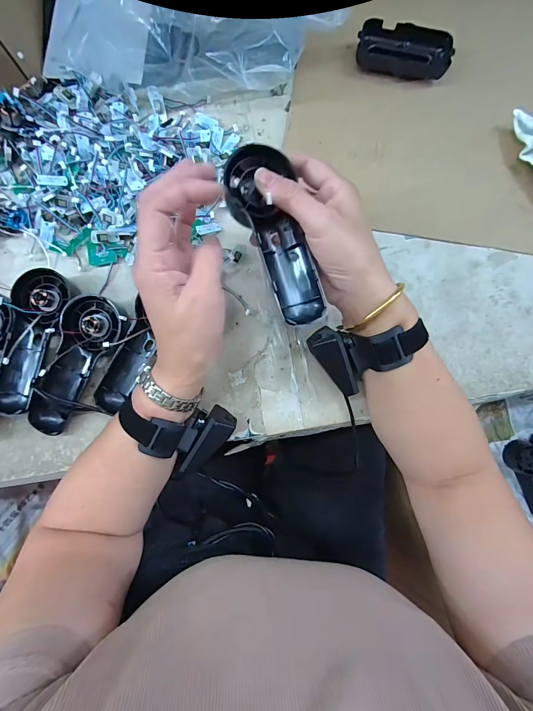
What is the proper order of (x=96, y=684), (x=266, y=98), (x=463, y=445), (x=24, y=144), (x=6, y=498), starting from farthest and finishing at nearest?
1. (x=6, y=498)
2. (x=266, y=98)
3. (x=24, y=144)
4. (x=463, y=445)
5. (x=96, y=684)

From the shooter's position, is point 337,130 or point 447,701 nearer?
point 447,701

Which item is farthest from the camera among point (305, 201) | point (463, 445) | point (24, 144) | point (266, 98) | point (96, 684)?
point (266, 98)

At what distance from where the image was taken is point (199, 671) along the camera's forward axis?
0.172 metres

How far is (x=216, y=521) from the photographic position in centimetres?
39.0

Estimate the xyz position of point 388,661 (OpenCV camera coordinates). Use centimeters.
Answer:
(7.5, 18.9, 19.5)

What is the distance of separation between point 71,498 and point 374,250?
33.6 cm

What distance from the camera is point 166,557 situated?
0.325 metres

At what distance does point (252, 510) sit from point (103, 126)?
1.672 ft

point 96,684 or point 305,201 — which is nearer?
point 96,684

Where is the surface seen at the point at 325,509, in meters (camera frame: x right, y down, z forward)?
(0.079, 0.208, 0.426)

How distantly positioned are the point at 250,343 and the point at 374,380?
13.8 centimetres

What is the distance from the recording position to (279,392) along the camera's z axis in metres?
0.350

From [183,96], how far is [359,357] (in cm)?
38.0

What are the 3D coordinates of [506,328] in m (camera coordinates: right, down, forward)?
(0.275, -0.031, 0.362)

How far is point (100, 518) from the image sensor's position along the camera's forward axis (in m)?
0.278

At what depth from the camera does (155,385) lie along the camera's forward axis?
254 millimetres

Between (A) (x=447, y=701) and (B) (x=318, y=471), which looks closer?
(A) (x=447, y=701)

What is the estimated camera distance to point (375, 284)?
25.2 centimetres

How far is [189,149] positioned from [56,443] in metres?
0.350

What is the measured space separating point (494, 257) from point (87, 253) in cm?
47.6

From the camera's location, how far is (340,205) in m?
0.258

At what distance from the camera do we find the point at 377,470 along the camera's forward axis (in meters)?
0.410
